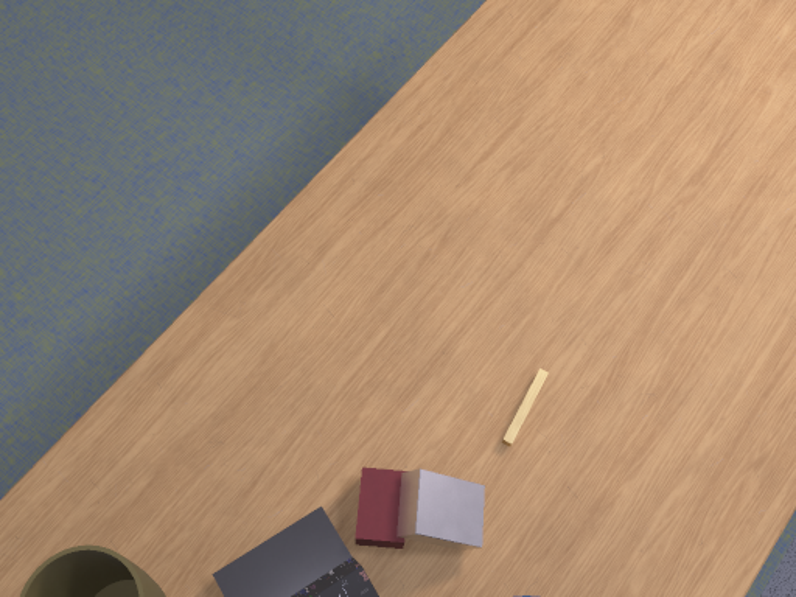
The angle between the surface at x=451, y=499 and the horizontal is 34 degrees.
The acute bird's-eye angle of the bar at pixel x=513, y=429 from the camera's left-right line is 61 degrees.
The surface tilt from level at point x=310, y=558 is 0 degrees.
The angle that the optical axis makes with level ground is 66 degrees.
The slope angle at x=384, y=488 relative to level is 0 degrees.
